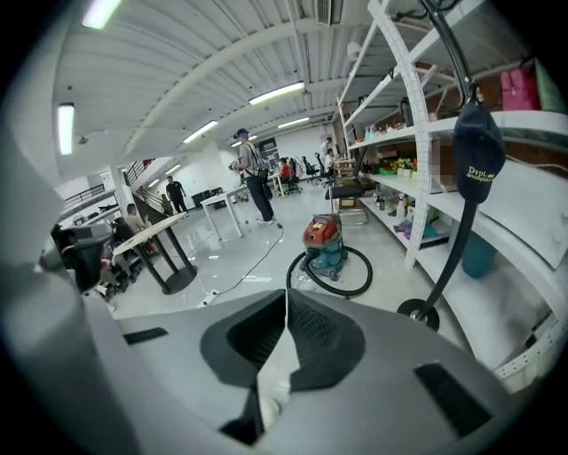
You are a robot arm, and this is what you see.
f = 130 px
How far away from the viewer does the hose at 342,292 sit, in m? 0.807
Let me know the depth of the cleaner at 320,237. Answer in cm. 94.0
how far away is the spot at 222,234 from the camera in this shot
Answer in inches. 103.7
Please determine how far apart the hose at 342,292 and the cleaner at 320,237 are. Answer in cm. 41.3
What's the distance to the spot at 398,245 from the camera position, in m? 1.115
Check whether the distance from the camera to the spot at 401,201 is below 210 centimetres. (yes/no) yes
